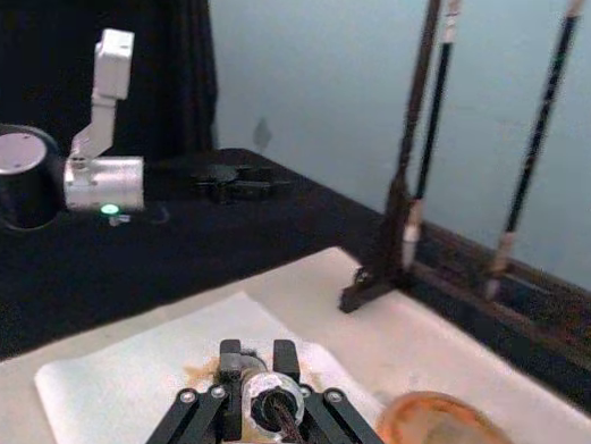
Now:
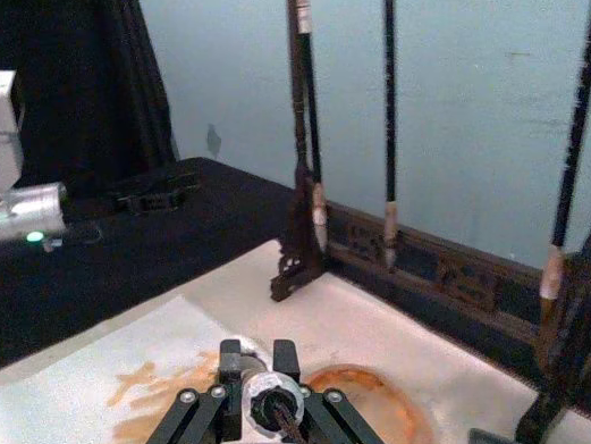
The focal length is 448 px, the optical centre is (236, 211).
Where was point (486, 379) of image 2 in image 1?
[585, 432]
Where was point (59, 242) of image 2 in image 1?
[126, 218]
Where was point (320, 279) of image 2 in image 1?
[390, 297]
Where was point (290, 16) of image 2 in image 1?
[429, 23]
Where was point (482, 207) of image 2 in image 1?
[570, 248]
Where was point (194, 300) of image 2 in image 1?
[258, 298]
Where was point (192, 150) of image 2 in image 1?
[234, 140]
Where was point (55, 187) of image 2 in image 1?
[138, 161]
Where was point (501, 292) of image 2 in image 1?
out of view
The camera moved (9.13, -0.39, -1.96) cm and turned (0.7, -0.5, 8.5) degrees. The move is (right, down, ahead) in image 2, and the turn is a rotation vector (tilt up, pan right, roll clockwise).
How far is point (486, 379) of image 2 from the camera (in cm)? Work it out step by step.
Match in image 1: (585, 432)
Lens distortion: small
Corrected for the turn = (585, 432) rotated by (-0.7, 0.5, -8.5) degrees = (623, 385)
Disparity in x = 623 - 486 = 137 px
Pixels from centre = 623 - 236 = 387 px
Depth = (focal length × move right - pixels from centre × move ahead) / disparity = (448 × 9.13 - 387 × (-1.96)) / 137 = (4090.24 - (-758.52)) / 137 = 4848.76 / 137 = 35.4 cm
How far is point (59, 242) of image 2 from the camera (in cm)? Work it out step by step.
Match in image 1: (126, 218)
Lens distortion: small
Corrected for the turn = (126, 218) rotated by (-0.7, 0.5, -8.5) degrees = (133, 239)
Disparity in x = 133 - 59 = 74 px
Pixels from centre = 133 - 236 = -103 px
Depth = (focal length × move right - pixels from centre × move ahead) / disparity = (448 × 9.13 - (-103) × (-1.96)) / 74 = (4090.24 - 201.88) / 74 = 3888.36 / 74 = 52.5 cm
